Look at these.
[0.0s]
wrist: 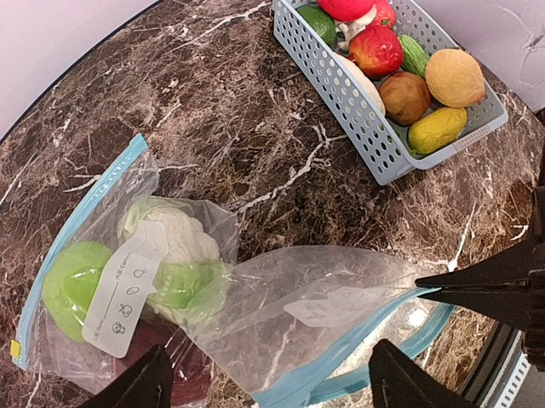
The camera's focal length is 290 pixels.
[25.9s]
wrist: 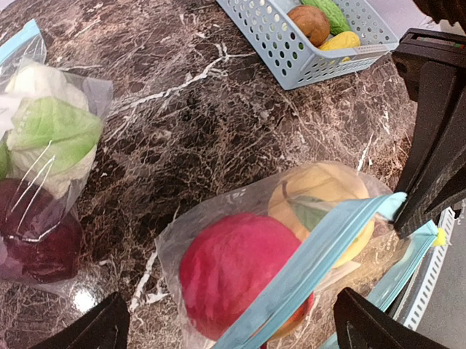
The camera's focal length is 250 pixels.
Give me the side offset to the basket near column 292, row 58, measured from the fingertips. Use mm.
66 right
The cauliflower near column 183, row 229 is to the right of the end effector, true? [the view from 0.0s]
no
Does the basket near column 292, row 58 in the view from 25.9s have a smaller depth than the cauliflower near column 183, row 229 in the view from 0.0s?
no
